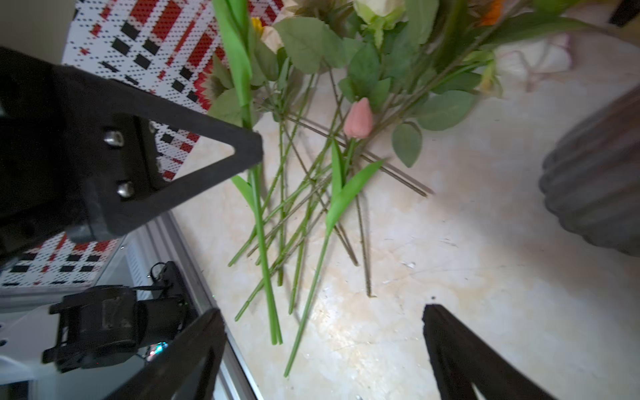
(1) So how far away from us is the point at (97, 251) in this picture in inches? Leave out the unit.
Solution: 21.3
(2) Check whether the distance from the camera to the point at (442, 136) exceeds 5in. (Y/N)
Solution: Y
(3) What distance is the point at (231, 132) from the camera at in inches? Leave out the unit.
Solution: 4.8
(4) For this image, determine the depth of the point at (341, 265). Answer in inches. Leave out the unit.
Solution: 11.2
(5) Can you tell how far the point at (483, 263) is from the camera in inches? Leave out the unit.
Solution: 8.6
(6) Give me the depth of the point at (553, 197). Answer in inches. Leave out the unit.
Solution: 7.6
